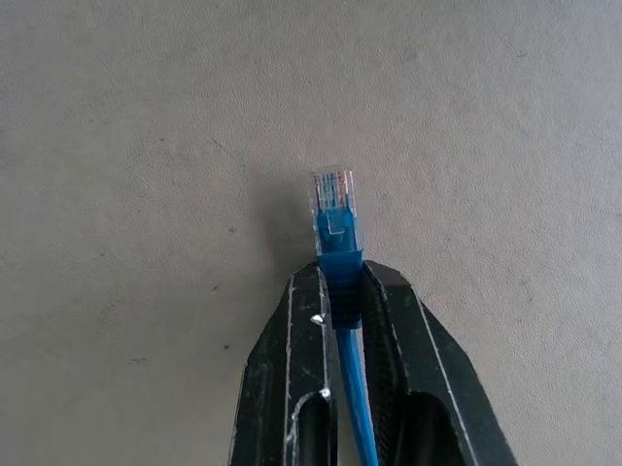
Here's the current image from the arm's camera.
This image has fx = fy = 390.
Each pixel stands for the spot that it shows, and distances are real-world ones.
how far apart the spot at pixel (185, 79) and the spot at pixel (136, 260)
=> 5 centimetres
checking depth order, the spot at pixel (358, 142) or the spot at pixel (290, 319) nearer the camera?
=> The spot at pixel (290, 319)
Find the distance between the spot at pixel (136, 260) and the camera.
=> 10 centimetres
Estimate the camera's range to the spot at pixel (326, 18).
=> 10 centimetres
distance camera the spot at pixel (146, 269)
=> 10 centimetres
